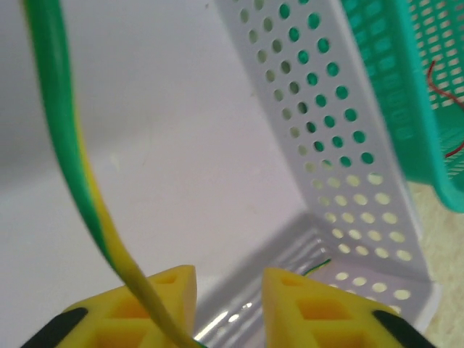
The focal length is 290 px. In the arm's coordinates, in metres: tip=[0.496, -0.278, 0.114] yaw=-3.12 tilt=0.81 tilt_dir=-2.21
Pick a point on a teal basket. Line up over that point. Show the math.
Teal basket: pixel (402, 35)
Going straight down, the gripper lands at: (147, 253)
Gap right in the picture ≈ 0.090 m
Gap up in the picture ≈ 0.112 m
Picture right, in the arm's axes = (cos(yaw), sin(yaw)) = (cos(-3.12), sin(-3.12)) = (-1.000, -0.022)
Picture up, in the arm's axes = (-sin(yaw), cos(yaw)) = (0.022, -1.000)
Move = gap right · picture right + gap up · picture up = 0.090 · (-1.000, -0.022) + 0.112 · (0.022, -1.000) = (-0.088, -0.114) m
Target = tip + move = (0.496, -0.278) + (-0.088, -0.114) = (0.408, -0.392) m
Length of the move = √((-0.088)² + (-0.114)²) = 0.144 m
Lined up to begin with (within 0.02 m)? 0.144 ≥ 0.02, so no
